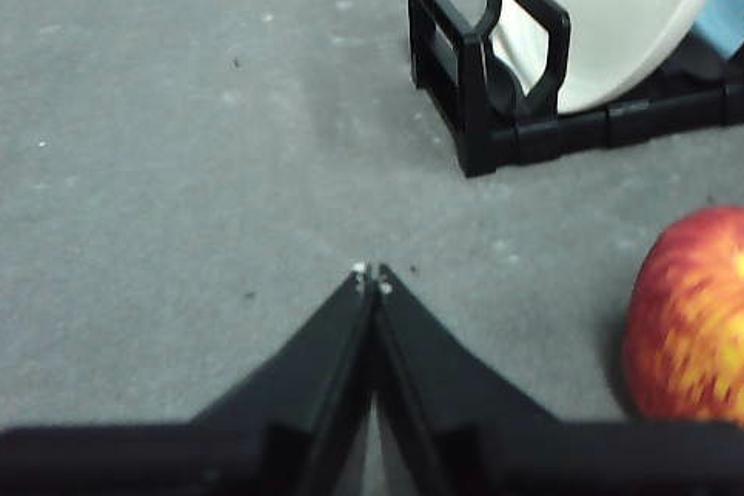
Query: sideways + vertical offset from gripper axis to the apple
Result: 10.0 centimeters to the right, 4.4 centimeters down
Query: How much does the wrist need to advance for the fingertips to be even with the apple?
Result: About 4.8 centimeters
